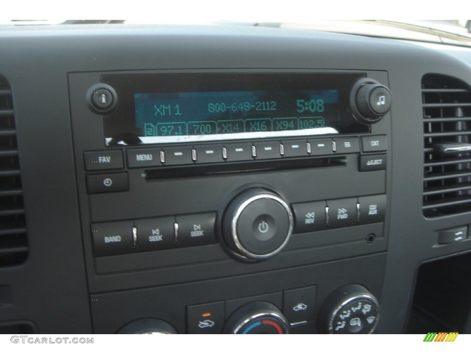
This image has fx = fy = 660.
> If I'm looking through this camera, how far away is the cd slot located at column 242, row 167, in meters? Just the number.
0.410
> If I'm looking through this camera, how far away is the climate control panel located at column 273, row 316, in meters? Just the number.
0.426
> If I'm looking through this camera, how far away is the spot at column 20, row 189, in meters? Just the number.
0.381
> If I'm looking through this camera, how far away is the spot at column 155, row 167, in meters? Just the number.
0.391
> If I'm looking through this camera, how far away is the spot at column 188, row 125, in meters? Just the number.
0.396
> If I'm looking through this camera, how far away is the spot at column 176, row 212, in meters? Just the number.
0.400
